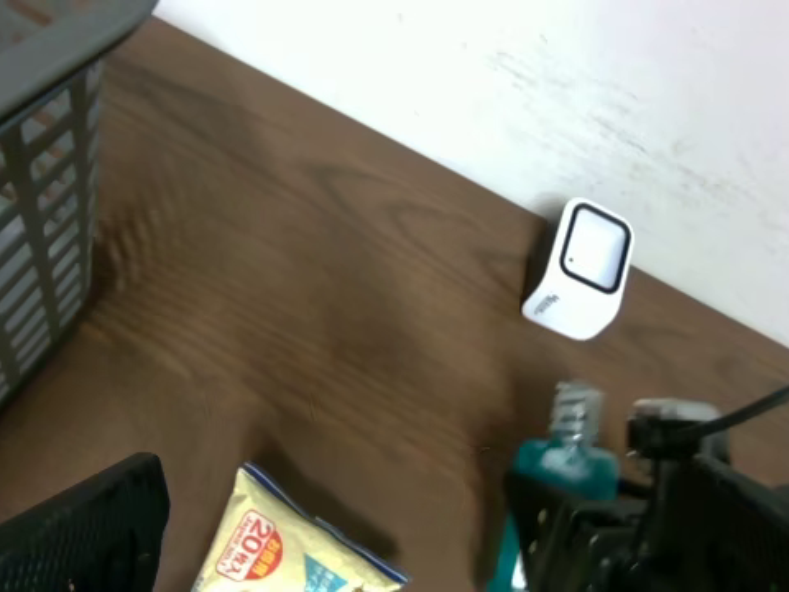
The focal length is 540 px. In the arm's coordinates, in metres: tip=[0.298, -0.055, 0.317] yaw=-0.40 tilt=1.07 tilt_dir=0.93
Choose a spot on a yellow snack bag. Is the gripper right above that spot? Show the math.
Yellow snack bag: at (280, 551)
Spot straight below the gripper: (218, 589)
Offset right in the picture ≈ 0.027 m
Offset up in the picture ≈ 0.019 m
Picture right, in the arm's axes = (cos(yaw), sin(yaw)) = (cos(-0.40), sin(-0.40)) = (0.921, -0.389)
Picture up, in the arm's axes = (-sin(yaw), cos(yaw)) = (0.389, 0.921)
Move = offset right × picture right + offset up × picture up = 0.027 × (0.921, -0.389) + 0.019 × (0.389, 0.921) = (0.032, 0.007) m
Target = tip + move = (0.298, -0.055) + (0.032, 0.007) = (0.330, -0.048) m
Distance to move = √(0.032² + 0.007²) = 0.033 m
Lined up (within 0.02 m)? 0.033 ≥ 0.02, so no
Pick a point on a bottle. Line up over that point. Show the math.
Bottle: at (562, 461)
Spot straight below the gripper: (218, 589)
Offset right in the picture ≈ 0.188 m
Offset up in the picture ≈ 0.073 m
Picture right, in the arm's axes = (cos(yaw), sin(yaw)) = (cos(-0.40), sin(-0.40)) = (0.921, -0.389)
Picture up, in the arm's axes = (-sin(yaw), cos(yaw)) = (0.389, 0.921)
Move = offset right × picture right + offset up × picture up = 0.188 × (0.921, -0.389) + 0.073 × (0.389, 0.921) = (0.202, -0.006) m
Target = tip + move = (0.298, -0.055) + (0.202, -0.006) = (0.500, -0.061) m
Distance to move = √(0.202² + (-0.006)²) = 0.202 m
Lined up before the move (within 0.02 m)? 0.202 ≥ 0.02, so no
